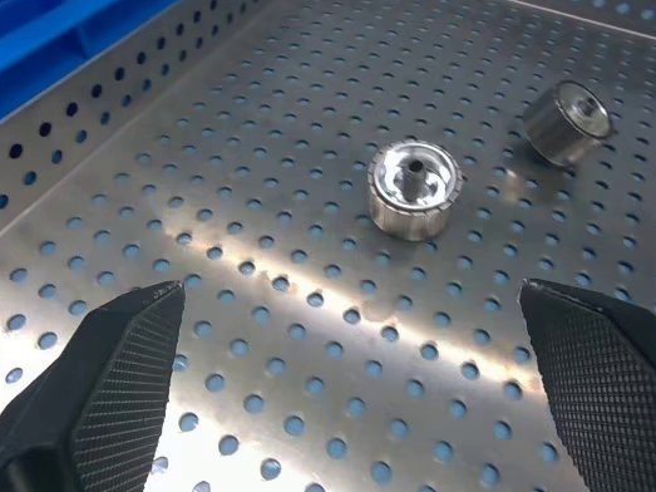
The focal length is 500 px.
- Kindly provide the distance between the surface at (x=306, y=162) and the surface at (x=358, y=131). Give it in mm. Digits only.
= 41
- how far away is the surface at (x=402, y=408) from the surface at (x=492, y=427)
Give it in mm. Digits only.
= 34
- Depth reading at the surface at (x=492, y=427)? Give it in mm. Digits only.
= 188
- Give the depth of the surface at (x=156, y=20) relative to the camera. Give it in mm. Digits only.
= 255
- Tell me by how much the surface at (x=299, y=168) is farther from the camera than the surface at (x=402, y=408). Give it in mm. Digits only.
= 73
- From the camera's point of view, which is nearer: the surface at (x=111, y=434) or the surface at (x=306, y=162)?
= surface at (x=111, y=434)
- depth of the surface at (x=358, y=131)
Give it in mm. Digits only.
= 285
